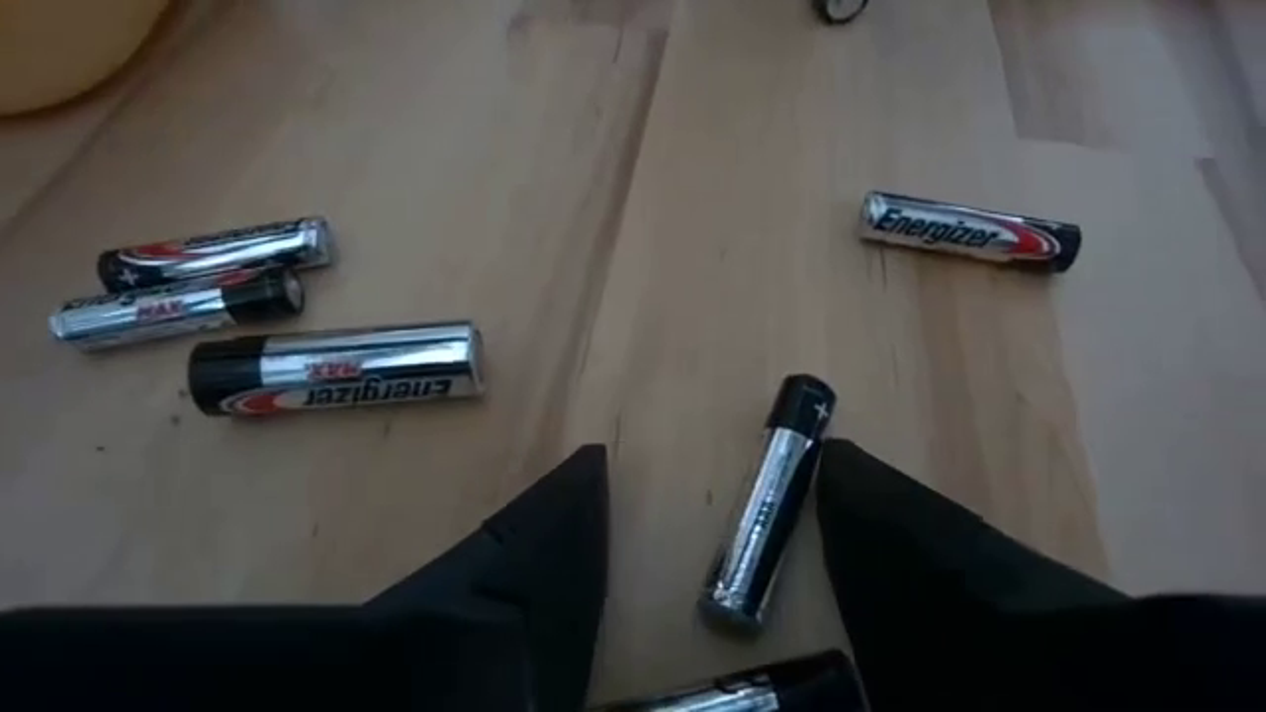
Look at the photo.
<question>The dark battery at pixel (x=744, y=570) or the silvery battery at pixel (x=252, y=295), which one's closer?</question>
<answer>the dark battery</answer>
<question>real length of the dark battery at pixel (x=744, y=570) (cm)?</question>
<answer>4.5 centimetres</answer>
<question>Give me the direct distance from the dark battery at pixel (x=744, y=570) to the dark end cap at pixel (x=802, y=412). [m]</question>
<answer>0.029 metres</answer>
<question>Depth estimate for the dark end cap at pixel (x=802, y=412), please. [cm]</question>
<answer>11.1 centimetres</answer>
